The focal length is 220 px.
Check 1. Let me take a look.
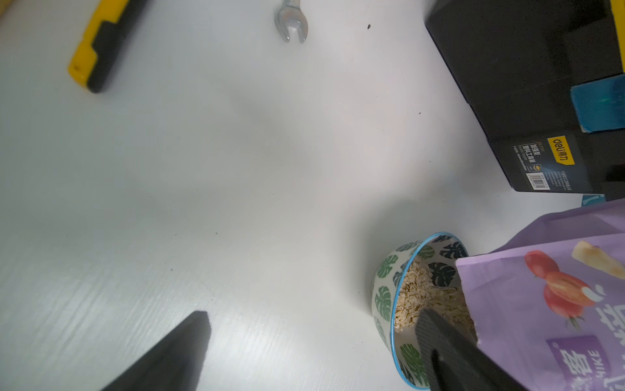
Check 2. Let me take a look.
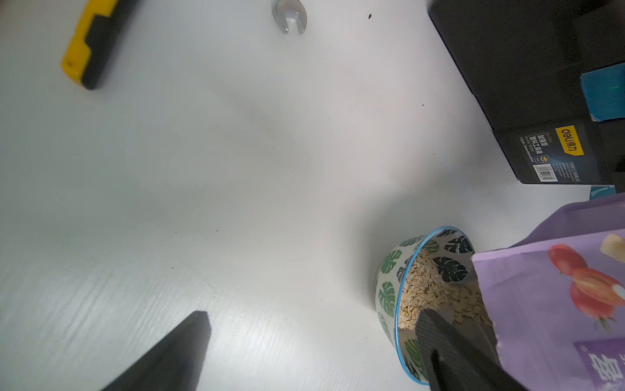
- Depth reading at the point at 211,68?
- approximately 14.7 cm
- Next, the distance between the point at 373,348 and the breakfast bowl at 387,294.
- approximately 8.0 cm
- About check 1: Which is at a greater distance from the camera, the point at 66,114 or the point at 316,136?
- the point at 316,136
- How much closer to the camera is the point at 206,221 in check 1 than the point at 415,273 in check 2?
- 8.3 cm
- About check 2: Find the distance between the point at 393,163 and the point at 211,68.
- approximately 18.2 cm
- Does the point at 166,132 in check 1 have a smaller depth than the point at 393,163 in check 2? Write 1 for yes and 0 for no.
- 1
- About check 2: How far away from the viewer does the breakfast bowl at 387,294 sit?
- approximately 17.8 cm
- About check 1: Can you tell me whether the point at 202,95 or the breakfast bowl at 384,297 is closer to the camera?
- the point at 202,95
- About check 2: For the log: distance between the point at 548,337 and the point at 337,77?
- approximately 22.1 cm
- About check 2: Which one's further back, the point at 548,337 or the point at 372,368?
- the point at 372,368
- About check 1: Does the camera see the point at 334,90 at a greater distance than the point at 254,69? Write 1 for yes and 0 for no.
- 1
